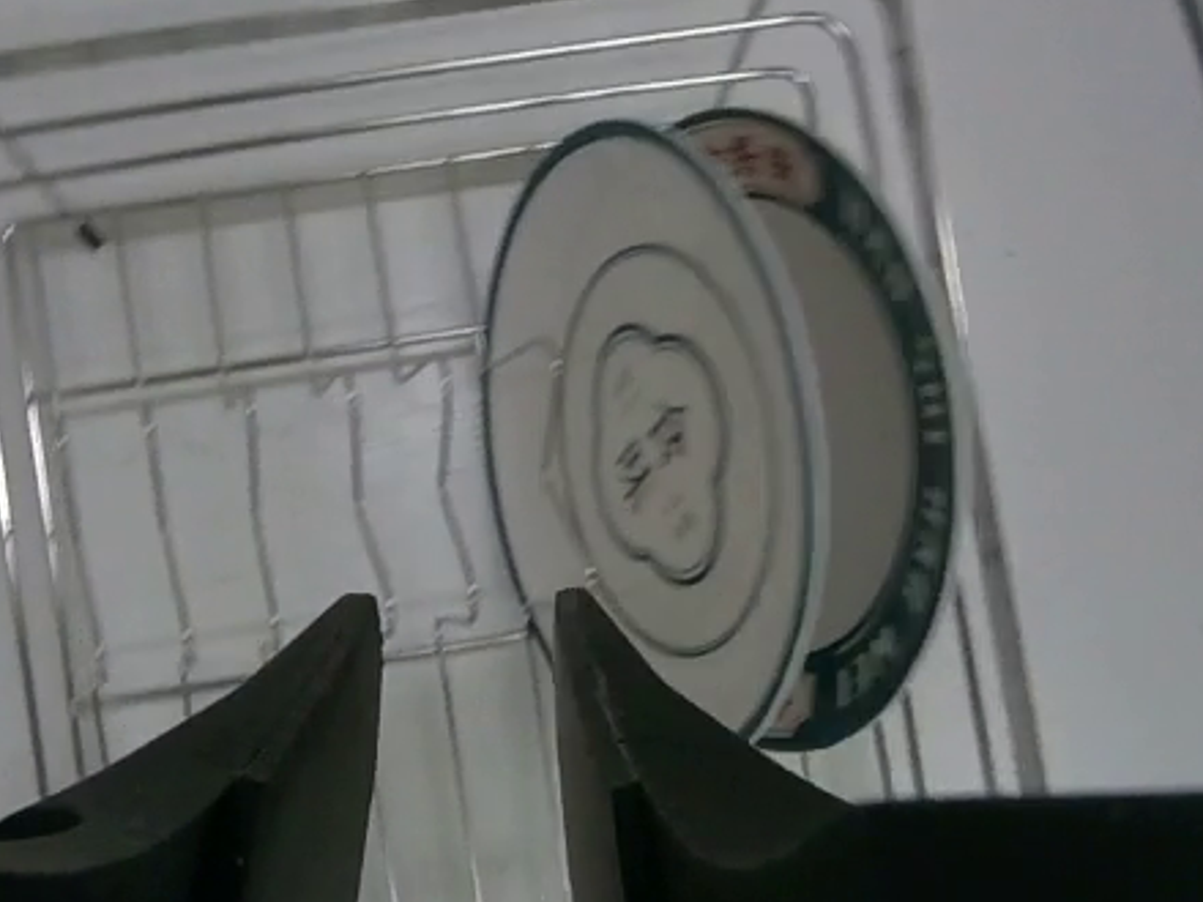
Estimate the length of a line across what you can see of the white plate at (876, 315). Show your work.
True size ≈ 14.1 cm
Edge pixels: (806, 132), (880, 709)
Size in pixels = sqrt((880 - 806)^2 + (709 - 132)^2) = 582 px
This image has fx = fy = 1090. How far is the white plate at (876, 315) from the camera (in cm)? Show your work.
Distance from the camera = focal length * true size / size in pixels = 1090 * 14.1 / 582 = 26.4 cm
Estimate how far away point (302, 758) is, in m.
0.09
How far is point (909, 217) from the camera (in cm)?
41.0
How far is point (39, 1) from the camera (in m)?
0.41
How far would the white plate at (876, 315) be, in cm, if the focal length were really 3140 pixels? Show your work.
Distance from the camera = focal length * true size / size in pixels = 3140 * 14.1 / 582 = 76.1 cm
